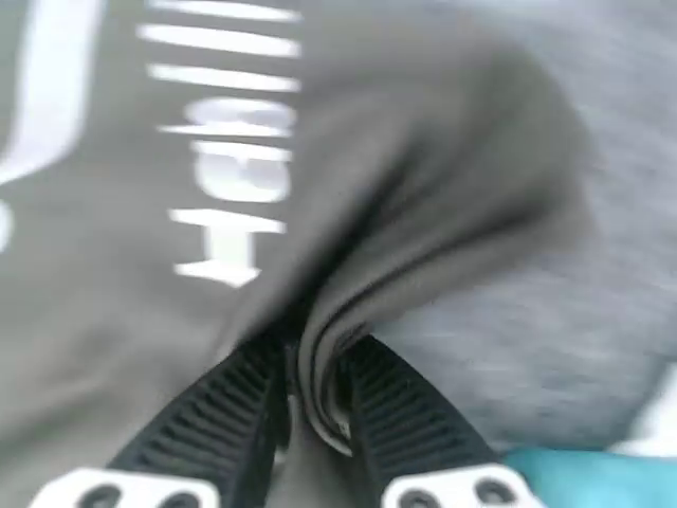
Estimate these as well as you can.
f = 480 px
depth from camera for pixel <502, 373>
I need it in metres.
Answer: 0.139
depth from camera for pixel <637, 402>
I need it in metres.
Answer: 0.143
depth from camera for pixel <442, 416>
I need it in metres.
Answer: 0.095
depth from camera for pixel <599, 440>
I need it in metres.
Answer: 0.148
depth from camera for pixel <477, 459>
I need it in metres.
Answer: 0.084
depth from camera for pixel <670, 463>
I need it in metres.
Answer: 0.140
